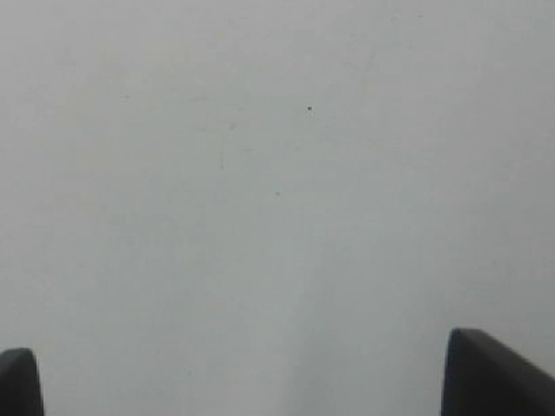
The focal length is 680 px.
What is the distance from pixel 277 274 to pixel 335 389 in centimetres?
6.0

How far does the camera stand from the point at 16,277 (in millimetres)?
319

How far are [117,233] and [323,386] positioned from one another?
0.12 m

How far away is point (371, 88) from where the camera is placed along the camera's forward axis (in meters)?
0.36

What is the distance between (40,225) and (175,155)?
0.07 m

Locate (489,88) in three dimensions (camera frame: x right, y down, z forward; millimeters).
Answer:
(110, -63, 367)

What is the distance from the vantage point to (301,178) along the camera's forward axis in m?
0.34

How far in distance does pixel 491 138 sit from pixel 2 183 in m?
0.25

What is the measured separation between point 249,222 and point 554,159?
0.16m

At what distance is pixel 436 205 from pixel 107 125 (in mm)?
171

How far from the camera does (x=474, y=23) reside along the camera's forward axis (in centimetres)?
37.6

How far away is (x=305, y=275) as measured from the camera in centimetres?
33.2

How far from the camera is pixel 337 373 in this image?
32.2 centimetres

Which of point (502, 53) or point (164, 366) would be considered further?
point (502, 53)

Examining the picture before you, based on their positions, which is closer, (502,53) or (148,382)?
(148,382)

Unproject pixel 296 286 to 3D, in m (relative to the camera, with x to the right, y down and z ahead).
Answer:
(0.009, 0.038, 0.331)

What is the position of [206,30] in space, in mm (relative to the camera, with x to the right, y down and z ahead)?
(-38, -95, 360)

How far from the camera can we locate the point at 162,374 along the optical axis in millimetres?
314

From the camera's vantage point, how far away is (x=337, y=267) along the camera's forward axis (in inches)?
13.18

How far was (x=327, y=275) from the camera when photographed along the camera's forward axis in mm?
333
